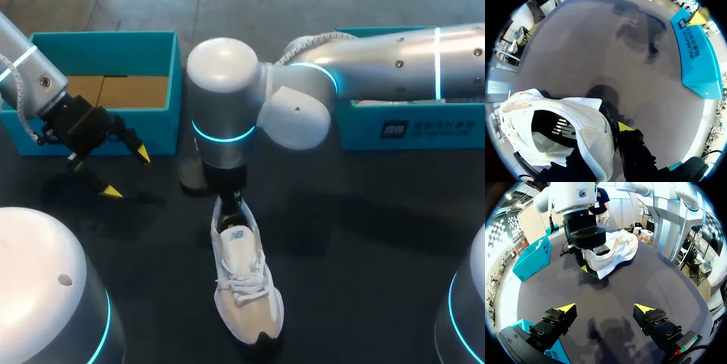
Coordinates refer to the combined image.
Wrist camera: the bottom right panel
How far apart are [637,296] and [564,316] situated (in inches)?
9.61

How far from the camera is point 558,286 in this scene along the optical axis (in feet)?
1.023

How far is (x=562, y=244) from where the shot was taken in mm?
595

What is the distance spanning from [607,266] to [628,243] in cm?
12.6

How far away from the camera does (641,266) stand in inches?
13.61

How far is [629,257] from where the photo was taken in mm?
317

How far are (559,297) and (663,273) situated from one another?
464 millimetres

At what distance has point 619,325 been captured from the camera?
0.201 meters

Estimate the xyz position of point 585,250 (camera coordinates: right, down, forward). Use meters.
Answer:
(-0.055, -0.069, 0.220)

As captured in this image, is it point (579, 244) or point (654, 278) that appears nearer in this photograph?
point (579, 244)

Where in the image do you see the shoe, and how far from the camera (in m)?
(616, 250), 0.258 m

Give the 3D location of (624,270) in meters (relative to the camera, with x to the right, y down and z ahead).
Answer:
(0.083, -0.018, 0.337)

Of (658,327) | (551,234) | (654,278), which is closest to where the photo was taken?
(658,327)

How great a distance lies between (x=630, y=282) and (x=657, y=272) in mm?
146

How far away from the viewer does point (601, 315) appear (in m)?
0.227

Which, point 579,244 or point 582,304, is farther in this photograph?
point 582,304

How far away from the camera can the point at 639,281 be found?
0.295 metres

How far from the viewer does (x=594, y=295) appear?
275mm
